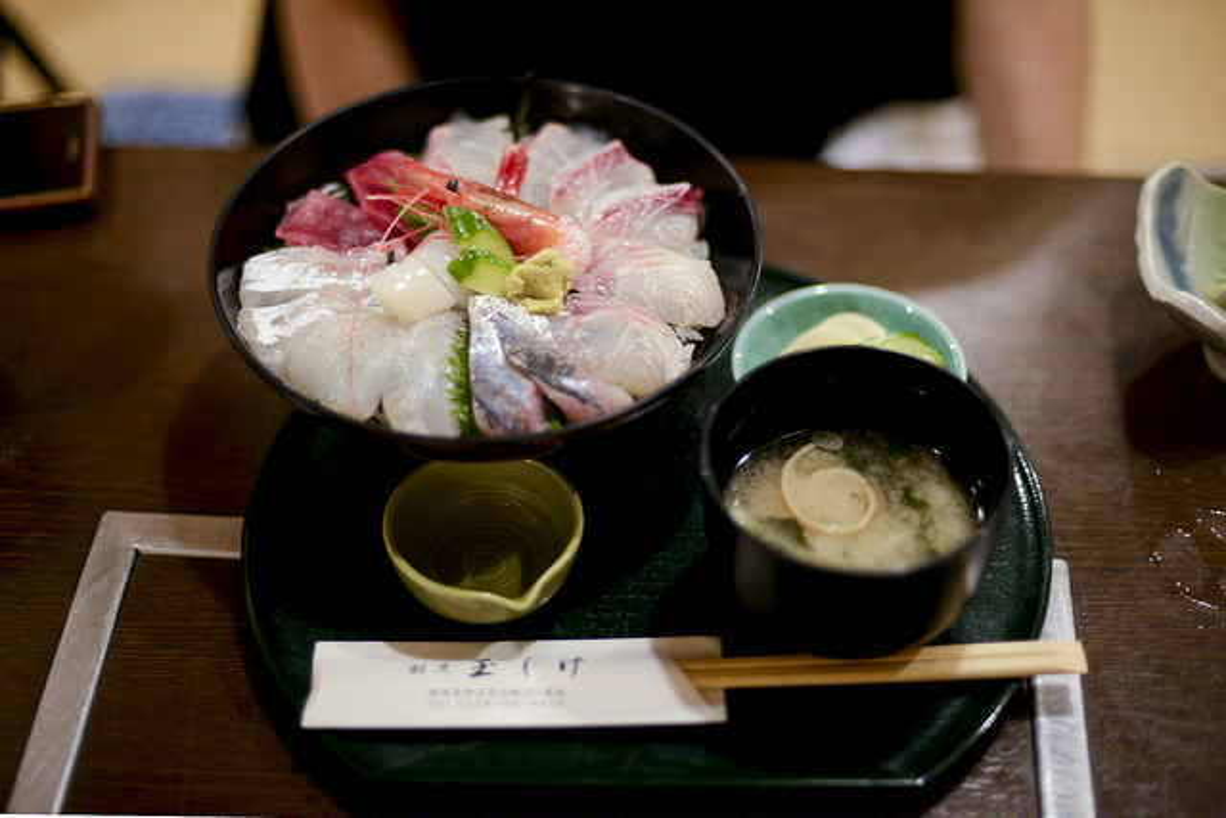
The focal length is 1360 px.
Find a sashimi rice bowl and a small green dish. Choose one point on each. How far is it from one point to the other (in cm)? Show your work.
Sashimi rice bowl: pixel (485, 263), depth: about 42.9 cm
Small green dish: pixel (830, 303), depth: about 49.5 cm
Offset across the image: about 11.9 cm
Depth offset = 49.5 - 42.9 = 6.6 cm
Straight-line distance = sqrt(offset across the image^2 + depth offset^2) = sqrt(11.9^2 + 6.6^2) = 13.6 cm
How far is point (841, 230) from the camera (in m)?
0.551
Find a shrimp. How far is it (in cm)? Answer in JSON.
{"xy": [443, 188], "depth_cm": 45.8}
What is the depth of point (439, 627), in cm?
42.0
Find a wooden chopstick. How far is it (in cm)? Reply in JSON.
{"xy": [891, 667], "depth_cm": 39.9}
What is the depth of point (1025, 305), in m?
0.524
